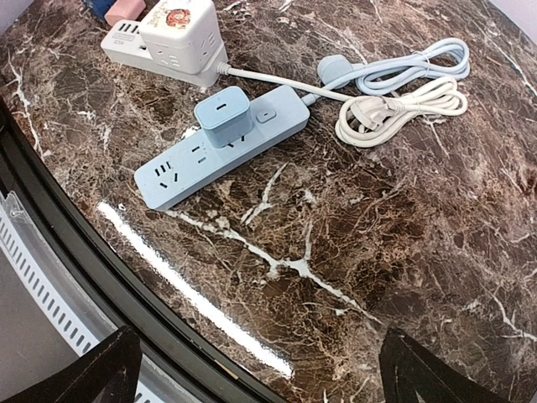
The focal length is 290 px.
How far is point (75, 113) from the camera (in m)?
0.30
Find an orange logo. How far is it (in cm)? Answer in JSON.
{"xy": [178, 18], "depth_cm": 20.8}
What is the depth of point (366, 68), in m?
0.26
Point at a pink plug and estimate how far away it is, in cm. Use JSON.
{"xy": [126, 12], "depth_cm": 29.2}
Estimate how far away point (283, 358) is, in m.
0.25
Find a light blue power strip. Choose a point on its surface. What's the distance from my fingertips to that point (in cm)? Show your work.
Where the fingertips would meet: pixel (261, 348), depth ≈ 9.4 cm
Light blue power strip: pixel (241, 128), depth ≈ 23.7 cm
Forward = object depth − fingertip depth = 23.7 − 9.4 = 14.3 cm
Right of the fingertips ≈ -1.7 cm
Down from the fingertips ≈ -11.4 cm
Distance = √(forward² + right² + down²) = √(14.3² + (-1.7)² + (-11.4)²) = 18.4 cm
